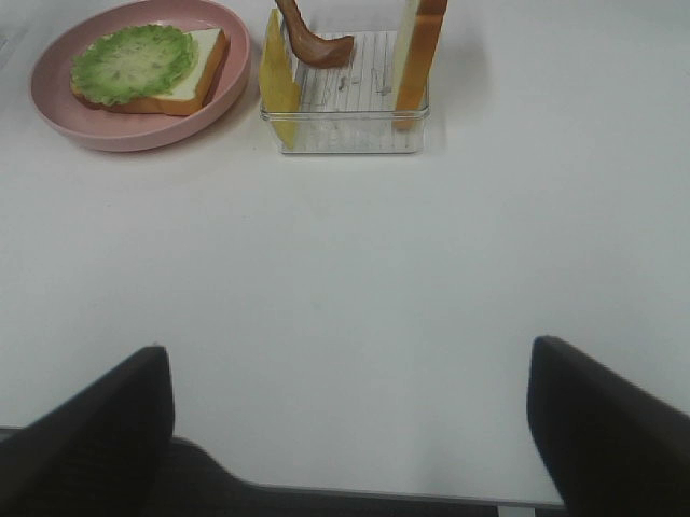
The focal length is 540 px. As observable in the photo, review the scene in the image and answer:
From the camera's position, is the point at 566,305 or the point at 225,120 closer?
the point at 566,305

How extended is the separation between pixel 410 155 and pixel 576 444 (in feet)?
1.178

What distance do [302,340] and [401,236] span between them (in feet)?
0.351

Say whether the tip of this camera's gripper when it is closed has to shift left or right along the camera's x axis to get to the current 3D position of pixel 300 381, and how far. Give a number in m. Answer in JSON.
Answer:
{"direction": "left", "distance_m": 0.028}

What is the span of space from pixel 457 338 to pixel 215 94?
0.315 metres

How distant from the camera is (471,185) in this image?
420mm

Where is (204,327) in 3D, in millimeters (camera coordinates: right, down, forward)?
(-96, 61, 368)

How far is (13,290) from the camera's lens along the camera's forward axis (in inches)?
15.66

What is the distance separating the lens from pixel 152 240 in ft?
1.357

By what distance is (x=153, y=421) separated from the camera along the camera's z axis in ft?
0.354

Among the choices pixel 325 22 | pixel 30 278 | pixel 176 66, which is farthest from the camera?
pixel 325 22

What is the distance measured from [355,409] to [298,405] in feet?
0.116

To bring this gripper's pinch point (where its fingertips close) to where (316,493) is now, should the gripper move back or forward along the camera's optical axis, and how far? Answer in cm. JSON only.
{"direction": "forward", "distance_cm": 18.3}

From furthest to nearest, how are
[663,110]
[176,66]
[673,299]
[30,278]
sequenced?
[176,66]
[663,110]
[30,278]
[673,299]

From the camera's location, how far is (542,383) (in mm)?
112

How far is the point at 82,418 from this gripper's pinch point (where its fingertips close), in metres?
0.054

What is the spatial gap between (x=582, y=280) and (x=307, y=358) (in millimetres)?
191

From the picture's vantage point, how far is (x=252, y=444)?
1.054 feet

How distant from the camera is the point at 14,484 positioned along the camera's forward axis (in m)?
0.068

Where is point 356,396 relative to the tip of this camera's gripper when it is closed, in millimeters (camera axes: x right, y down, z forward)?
(7, 66, 211)

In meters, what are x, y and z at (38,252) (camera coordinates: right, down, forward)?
(-0.234, 0.011, 0.416)

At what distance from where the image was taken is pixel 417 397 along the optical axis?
1.077 ft

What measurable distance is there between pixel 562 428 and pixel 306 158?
36.8 centimetres

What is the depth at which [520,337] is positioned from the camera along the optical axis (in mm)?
345

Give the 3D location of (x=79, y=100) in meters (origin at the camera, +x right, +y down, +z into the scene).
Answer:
(-0.241, -0.125, 0.493)

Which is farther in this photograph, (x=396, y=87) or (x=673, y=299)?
(x=396, y=87)
